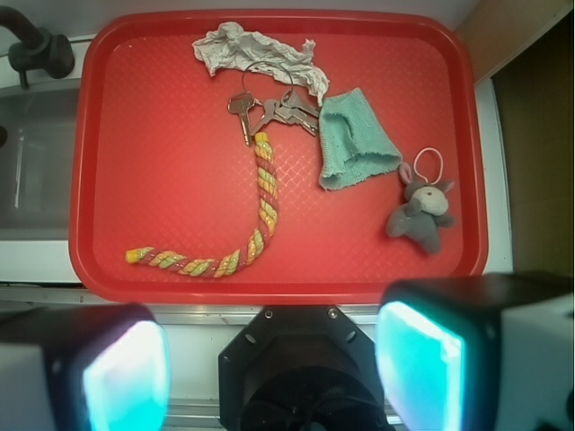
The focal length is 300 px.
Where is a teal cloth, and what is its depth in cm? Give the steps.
Pixel: (355, 145)
Endpoints: (336, 96), (364, 180)
Apparent size = √((364 − 336)² + (180 − 96)²) = 89 px
Physical size ≈ 8.7 cm
Distance = focal length × physical size / apparent size = 300 × 8.7 / 89 = 29.3 cm
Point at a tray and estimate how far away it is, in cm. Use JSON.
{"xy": [153, 135], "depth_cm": 29.2}
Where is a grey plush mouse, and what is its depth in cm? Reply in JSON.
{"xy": [420, 211], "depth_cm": 25.4}
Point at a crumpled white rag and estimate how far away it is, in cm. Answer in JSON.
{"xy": [256, 49], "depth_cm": 28.6}
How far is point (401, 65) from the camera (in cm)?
30.2
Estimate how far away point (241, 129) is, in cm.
29.2
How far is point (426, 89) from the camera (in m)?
0.301
